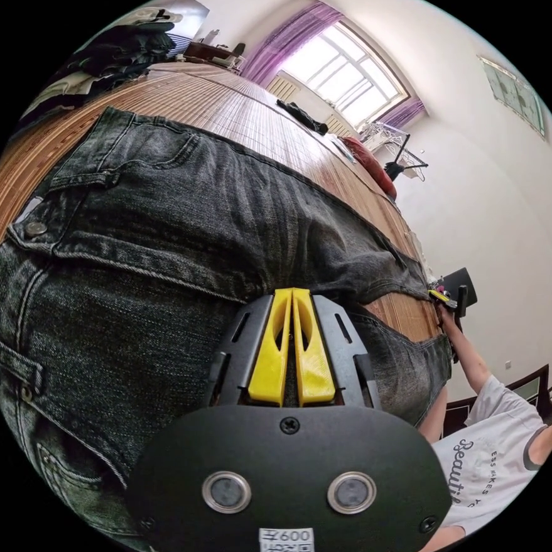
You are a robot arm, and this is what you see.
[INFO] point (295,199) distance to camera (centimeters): 26.0
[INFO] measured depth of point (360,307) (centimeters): 26.7
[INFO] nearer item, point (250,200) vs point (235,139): point (250,200)
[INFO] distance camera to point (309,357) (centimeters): 7.3
